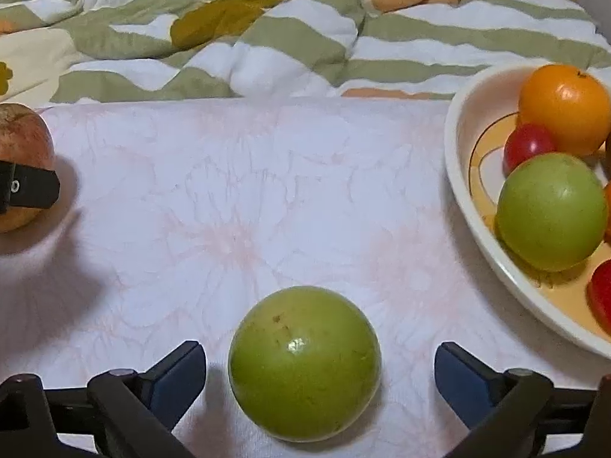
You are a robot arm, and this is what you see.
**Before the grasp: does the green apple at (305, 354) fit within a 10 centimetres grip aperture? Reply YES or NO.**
YES

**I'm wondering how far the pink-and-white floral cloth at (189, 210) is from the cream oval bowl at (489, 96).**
17.6 centimetres

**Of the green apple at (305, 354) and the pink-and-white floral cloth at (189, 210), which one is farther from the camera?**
the pink-and-white floral cloth

